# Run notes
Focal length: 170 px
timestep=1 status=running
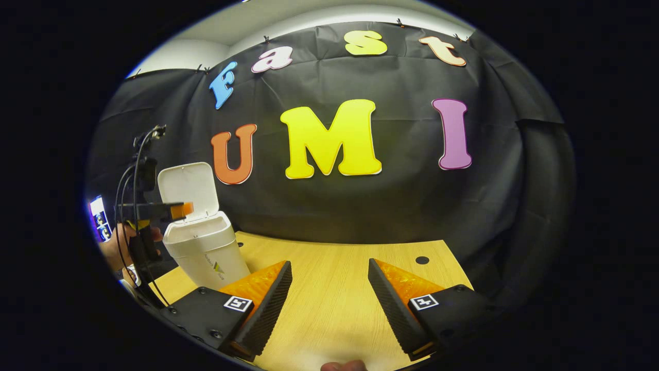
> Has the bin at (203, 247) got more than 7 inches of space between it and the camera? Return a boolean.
True
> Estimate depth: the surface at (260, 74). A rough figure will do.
I'd say 21 inches.
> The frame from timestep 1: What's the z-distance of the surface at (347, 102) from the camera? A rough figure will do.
It's about 20 inches away.
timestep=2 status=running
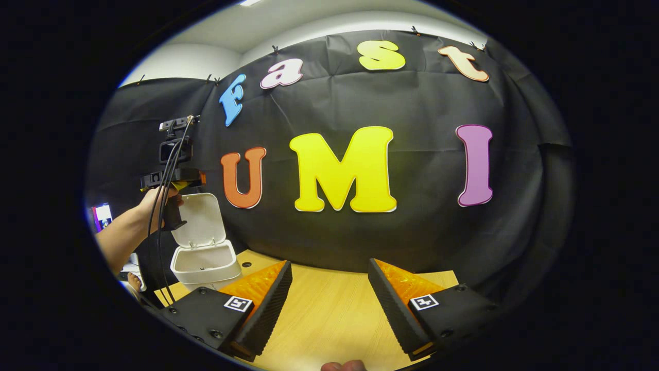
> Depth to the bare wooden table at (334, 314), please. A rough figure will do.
Somewhere near 16 inches.
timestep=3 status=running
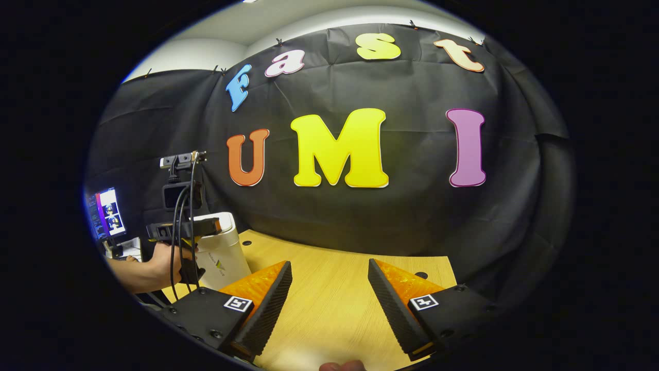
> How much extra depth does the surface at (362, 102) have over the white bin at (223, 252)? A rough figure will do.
Something like 6 inches.
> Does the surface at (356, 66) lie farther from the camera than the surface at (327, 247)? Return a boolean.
False
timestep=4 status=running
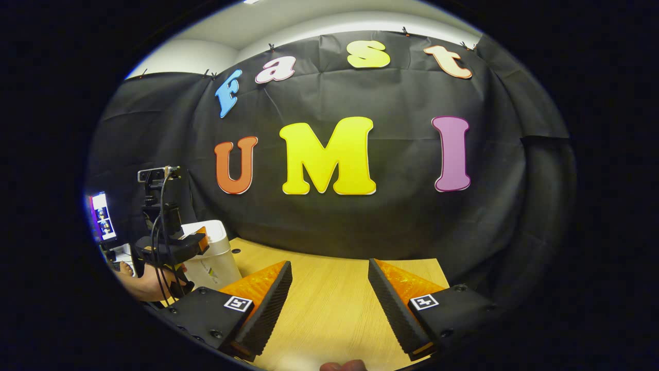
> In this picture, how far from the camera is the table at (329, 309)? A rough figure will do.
15 inches, roughly.
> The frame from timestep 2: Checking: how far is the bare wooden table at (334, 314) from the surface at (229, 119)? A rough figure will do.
roughly 42 inches
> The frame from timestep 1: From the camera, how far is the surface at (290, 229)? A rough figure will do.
Close to 28 inches.
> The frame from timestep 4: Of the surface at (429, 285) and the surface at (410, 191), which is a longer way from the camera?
The surface at (410, 191), it's more distant.
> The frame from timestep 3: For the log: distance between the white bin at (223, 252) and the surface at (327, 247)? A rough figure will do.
About 19 inches.
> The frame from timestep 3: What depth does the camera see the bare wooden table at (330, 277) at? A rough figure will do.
It's roughly 21 inches from the lens.
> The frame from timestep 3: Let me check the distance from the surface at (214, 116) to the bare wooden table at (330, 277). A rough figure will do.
About 45 inches.
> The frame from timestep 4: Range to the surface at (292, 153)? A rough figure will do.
Close to 24 inches.
